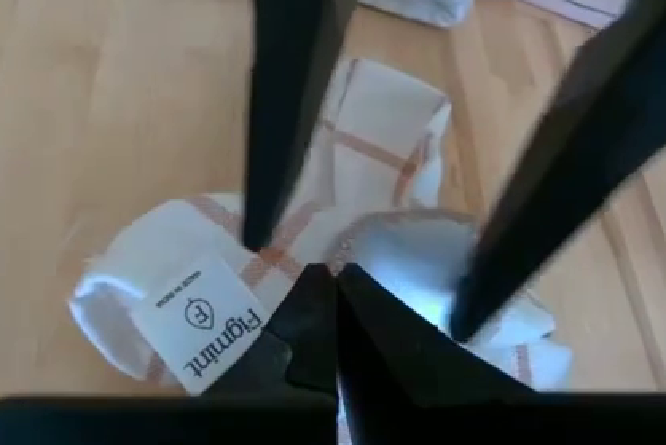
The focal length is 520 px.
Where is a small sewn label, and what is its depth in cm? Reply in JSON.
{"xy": [201, 318], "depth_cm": 11.8}
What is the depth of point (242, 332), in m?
0.12
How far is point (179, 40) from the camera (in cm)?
28.8
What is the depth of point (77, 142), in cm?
24.1
